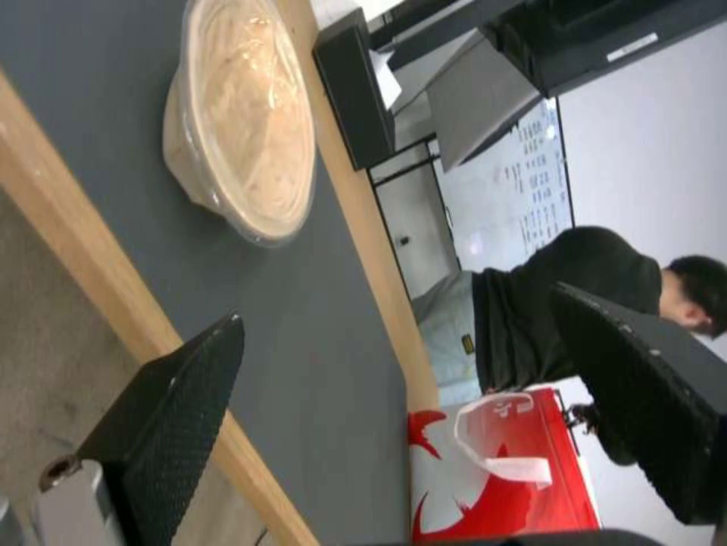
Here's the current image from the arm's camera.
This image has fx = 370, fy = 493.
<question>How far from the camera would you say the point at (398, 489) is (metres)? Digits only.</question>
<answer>0.602</answer>
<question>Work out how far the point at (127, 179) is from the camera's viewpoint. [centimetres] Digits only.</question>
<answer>22.5</answer>
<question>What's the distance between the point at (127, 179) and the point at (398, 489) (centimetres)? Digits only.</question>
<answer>52.7</answer>
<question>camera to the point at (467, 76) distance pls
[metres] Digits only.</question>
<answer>1.799</answer>
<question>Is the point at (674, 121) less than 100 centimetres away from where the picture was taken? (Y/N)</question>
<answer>N.</answer>
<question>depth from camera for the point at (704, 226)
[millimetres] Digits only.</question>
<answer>2669</answer>
